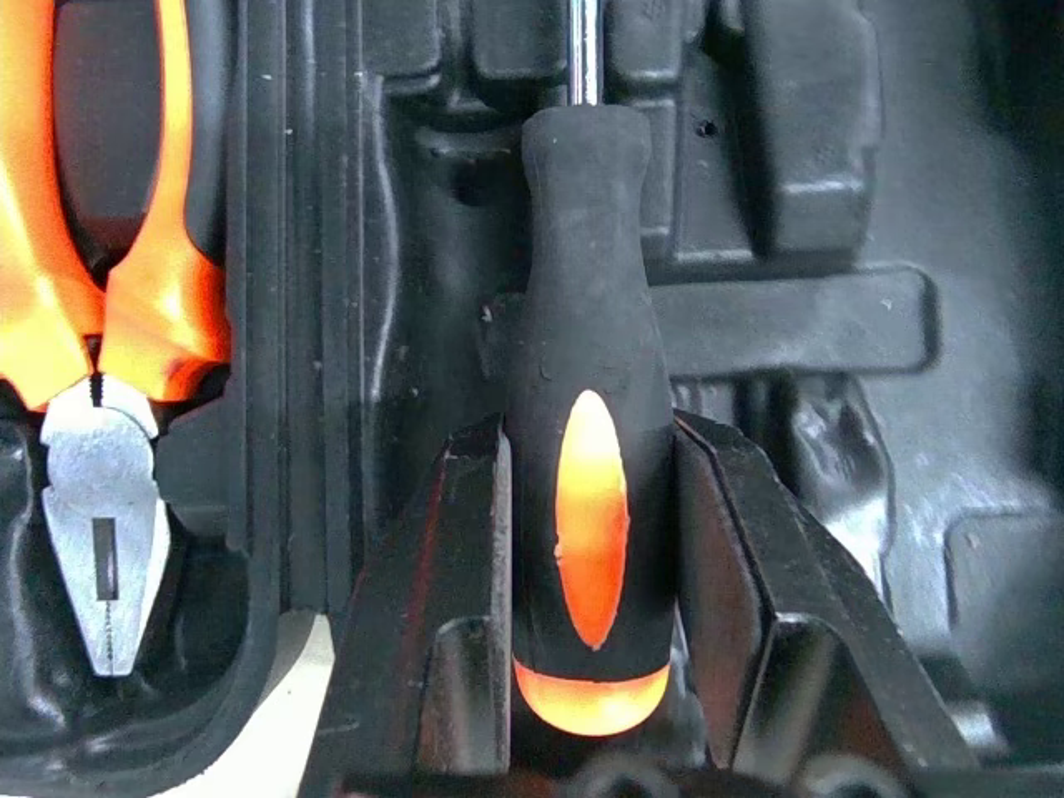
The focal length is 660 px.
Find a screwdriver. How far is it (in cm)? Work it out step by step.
Pixel: (592, 449)
Edges: (510, 369), (663, 367)
Size in the image = sqrt((663 - 510)**2 + (369 - 367)**2) = 153 px
True size ~ 1.9 cm
Distance from the camera = focal length * true size / size in the image = 660 * 1.9 / 153 = 8.2 cm
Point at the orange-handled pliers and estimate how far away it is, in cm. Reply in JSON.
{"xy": [107, 316], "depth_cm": 11.4}
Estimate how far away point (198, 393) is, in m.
0.12
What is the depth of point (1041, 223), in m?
0.11
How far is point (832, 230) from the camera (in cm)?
11.1
